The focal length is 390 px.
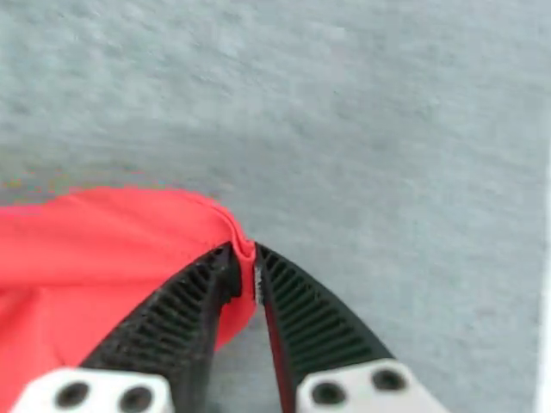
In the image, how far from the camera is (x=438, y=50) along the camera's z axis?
0.29 metres

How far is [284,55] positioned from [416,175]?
0.12 m

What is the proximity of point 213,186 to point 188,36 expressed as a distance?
90 mm

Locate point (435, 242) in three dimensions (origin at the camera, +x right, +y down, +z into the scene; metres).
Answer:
(0.120, 0.030, 0.285)

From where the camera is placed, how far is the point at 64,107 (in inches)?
8.35

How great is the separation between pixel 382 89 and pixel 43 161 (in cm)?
21.6

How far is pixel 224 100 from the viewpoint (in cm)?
24.0

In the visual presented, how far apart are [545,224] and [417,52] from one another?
0.17m

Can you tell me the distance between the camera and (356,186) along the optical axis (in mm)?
267

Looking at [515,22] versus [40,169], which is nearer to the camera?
[40,169]

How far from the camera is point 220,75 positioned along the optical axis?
0.24 m

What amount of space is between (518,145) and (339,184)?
6.20 inches

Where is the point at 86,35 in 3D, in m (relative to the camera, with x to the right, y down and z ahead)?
(-0.100, -0.090, 0.213)

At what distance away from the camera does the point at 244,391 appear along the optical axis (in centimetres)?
22.9

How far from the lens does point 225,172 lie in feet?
0.78

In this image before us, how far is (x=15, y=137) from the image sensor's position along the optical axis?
0.669 feet

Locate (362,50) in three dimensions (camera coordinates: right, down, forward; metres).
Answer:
(0.063, -0.103, 0.268)

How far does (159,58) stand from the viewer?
0.744 feet

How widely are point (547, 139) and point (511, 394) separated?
0.665ft

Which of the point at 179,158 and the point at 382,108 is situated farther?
the point at 382,108

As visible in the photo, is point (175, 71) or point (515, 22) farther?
point (515, 22)
